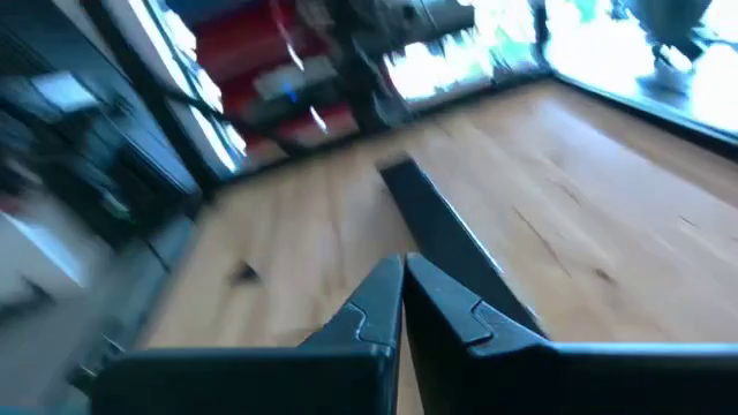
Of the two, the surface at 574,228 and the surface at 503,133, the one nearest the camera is the surface at 574,228.
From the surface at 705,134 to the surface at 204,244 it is 70.3 cm.
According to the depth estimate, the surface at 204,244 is 60.8 cm from the camera.
